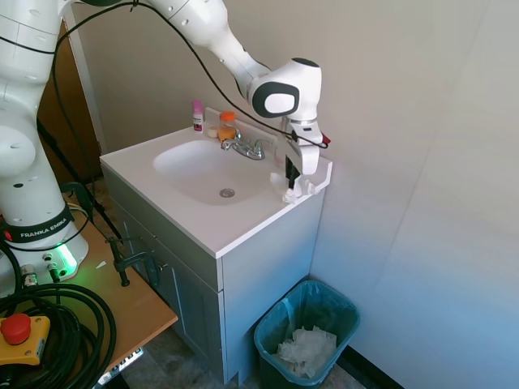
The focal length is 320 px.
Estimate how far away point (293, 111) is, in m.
0.734
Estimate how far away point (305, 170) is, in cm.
78.1
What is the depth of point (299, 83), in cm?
71.3
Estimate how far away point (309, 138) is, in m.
0.749
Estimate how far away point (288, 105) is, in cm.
71.7
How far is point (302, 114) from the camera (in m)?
0.759
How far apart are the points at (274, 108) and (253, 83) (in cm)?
7.3
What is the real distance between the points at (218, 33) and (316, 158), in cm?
35.0
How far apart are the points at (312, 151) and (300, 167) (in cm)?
5.1
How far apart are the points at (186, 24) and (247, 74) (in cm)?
21.5
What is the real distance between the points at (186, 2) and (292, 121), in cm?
33.9
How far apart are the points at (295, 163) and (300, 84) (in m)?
0.196
